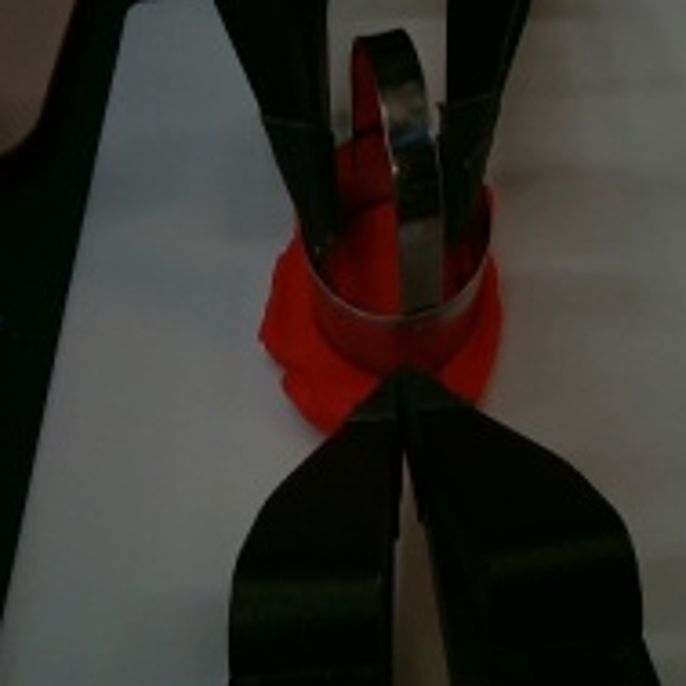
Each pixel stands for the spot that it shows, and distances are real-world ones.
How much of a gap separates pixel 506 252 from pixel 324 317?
0.245 ft

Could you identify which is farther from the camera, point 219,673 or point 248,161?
point 248,161

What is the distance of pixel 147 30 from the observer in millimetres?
254

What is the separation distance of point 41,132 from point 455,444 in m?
0.21

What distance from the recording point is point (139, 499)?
0.567 feet

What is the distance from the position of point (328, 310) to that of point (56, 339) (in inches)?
4.05

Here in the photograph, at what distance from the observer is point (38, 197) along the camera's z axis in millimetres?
221

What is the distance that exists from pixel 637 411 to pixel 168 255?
161 millimetres

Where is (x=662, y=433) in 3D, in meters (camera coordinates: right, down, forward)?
(0.096, 0.021, 0.164)

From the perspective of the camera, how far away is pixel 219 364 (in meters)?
0.19

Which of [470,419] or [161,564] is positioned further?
[161,564]

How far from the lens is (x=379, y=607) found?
7.1 centimetres

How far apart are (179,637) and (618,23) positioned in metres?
0.24

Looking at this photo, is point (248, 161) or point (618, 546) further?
point (248, 161)

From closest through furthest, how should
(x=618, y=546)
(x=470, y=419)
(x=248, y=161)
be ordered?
(x=618, y=546), (x=470, y=419), (x=248, y=161)

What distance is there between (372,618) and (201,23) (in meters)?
0.24

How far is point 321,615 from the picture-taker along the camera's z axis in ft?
0.24

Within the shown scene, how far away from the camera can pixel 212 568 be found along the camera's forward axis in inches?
6.38

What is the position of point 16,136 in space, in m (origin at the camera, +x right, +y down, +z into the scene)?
(-0.131, -0.063, 0.235)

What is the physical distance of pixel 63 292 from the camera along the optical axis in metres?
0.20

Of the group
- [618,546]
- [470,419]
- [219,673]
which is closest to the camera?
[618,546]

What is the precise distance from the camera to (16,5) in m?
0.27

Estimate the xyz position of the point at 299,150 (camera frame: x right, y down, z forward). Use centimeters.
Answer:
(-1.0, -3.5, 13.8)
